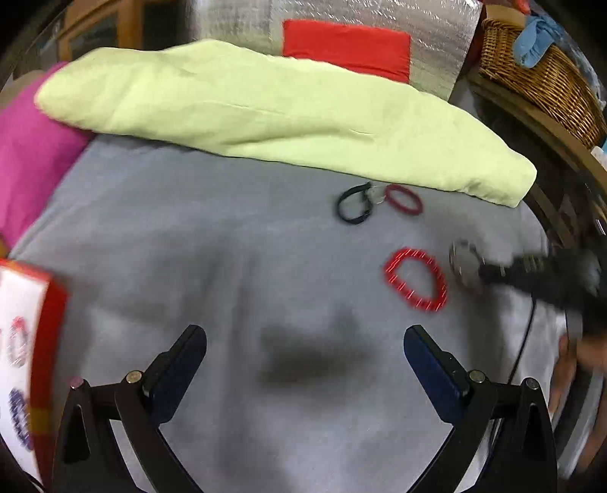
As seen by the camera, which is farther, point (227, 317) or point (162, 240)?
point (162, 240)

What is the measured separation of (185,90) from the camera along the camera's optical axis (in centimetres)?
18.8

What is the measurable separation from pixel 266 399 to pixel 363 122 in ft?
0.996

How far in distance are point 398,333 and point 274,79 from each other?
0.296 meters

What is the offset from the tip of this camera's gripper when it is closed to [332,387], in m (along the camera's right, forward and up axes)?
(0.019, 0.003, -0.047)

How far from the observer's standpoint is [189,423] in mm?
107

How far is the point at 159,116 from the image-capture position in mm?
198

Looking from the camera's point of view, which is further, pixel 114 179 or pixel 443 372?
pixel 114 179

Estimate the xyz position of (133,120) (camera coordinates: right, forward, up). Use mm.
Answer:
(-210, 192, 173)

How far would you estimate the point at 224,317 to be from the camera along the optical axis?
152mm

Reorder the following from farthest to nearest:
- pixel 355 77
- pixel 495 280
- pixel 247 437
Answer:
pixel 355 77
pixel 495 280
pixel 247 437

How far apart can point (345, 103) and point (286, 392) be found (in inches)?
11.95

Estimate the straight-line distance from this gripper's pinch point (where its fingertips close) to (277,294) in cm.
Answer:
4.2

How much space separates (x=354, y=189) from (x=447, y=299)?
137 millimetres

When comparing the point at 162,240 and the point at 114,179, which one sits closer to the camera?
the point at 162,240

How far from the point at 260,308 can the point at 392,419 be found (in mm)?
122

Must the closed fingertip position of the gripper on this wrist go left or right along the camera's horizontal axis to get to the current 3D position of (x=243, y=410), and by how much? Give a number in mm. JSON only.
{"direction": "left", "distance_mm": 37}

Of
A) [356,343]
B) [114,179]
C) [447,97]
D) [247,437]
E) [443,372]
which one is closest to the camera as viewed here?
[443,372]

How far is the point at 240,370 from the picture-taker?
0.439ft

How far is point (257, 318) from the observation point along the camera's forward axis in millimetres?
155

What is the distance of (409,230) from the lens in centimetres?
22.2

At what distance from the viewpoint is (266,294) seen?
0.166 meters

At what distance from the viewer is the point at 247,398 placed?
0.124 metres

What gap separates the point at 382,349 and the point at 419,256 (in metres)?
0.100

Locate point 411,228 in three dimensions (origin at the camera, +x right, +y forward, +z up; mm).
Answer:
(114, 224, 33)

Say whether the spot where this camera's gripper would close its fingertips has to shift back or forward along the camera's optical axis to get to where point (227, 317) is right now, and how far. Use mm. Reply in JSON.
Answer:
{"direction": "forward", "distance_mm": 22}

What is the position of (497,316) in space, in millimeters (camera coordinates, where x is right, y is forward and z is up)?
(204, 176, -59)
